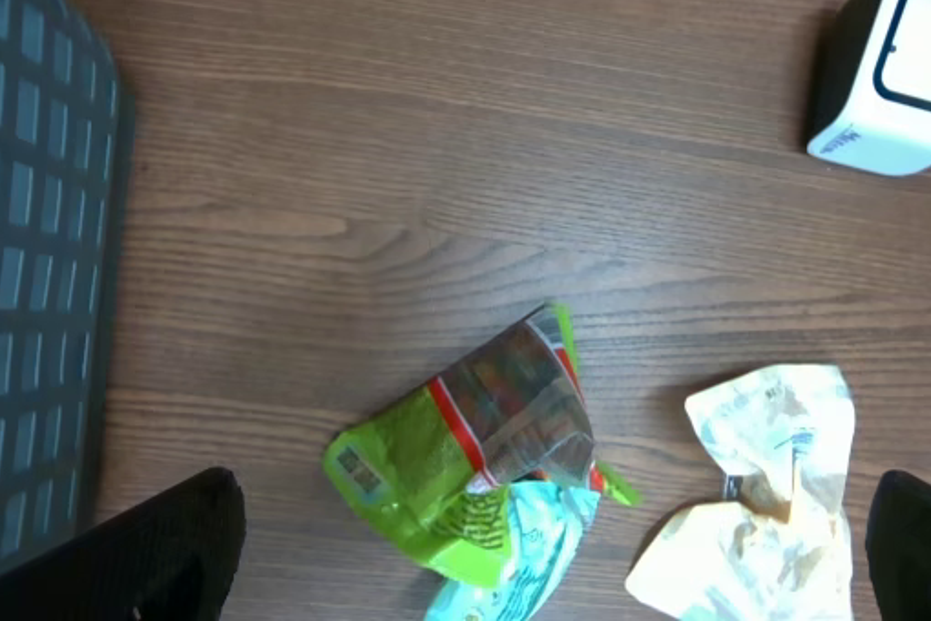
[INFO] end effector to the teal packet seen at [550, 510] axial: 0.182 m
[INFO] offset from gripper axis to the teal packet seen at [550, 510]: right by 0.002 m, then down by 0.190 m
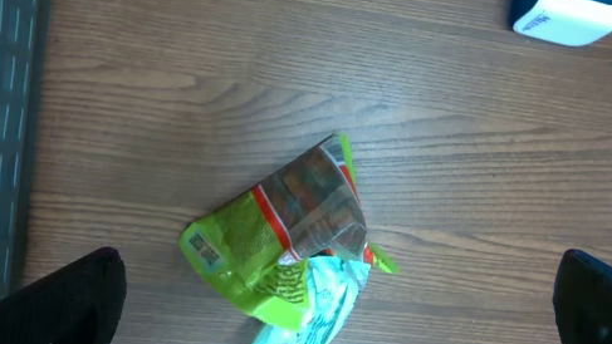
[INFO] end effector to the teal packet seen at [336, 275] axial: 0.182 m
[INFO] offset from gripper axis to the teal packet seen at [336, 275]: right by 0.002 m, then down by 0.189 m
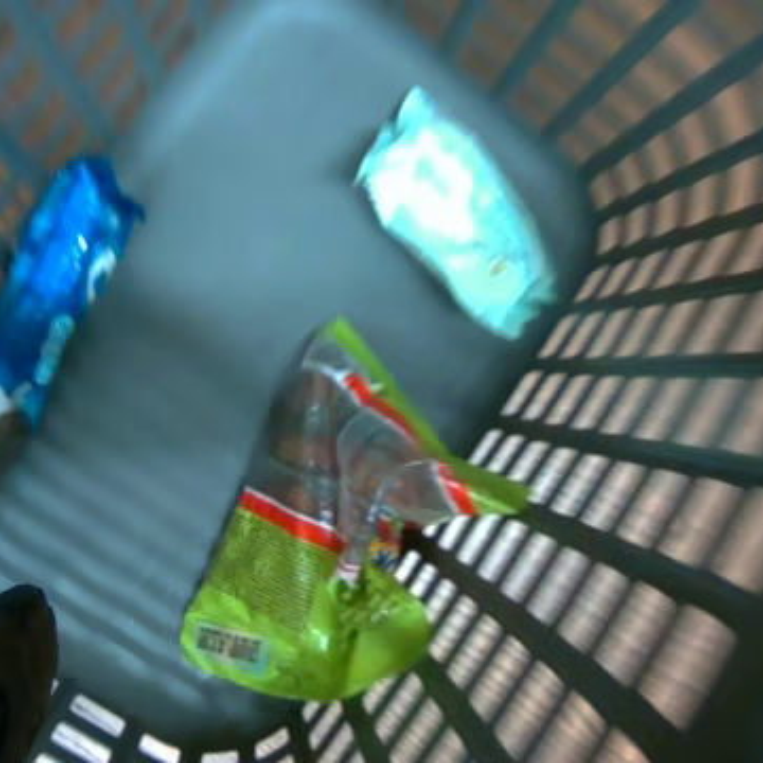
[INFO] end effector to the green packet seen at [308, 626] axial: 0.152 m
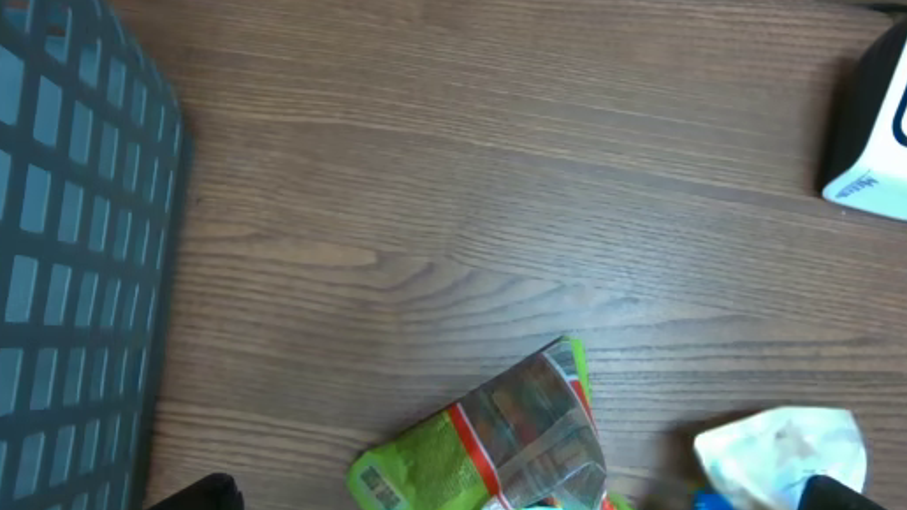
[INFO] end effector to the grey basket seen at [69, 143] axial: 0.183 m
